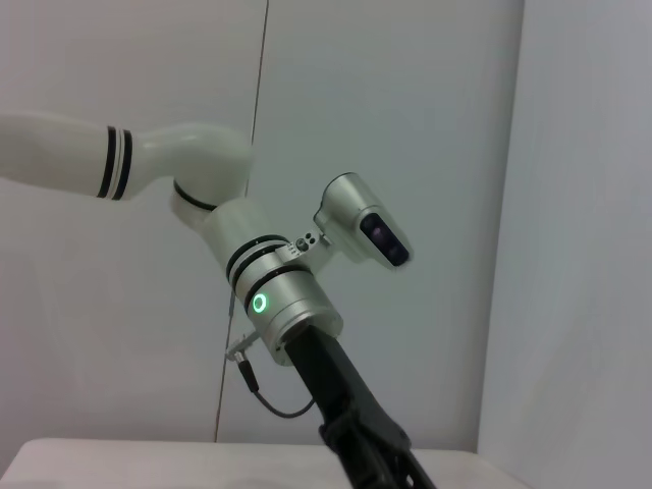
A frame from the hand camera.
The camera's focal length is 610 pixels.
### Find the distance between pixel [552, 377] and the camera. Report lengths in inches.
26.7 in

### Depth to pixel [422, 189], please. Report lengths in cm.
76.8 cm

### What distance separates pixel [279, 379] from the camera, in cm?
74.0 cm

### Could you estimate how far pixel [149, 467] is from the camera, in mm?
614 mm

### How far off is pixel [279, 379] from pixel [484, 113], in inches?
16.4 in

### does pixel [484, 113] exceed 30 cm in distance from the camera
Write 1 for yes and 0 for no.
1

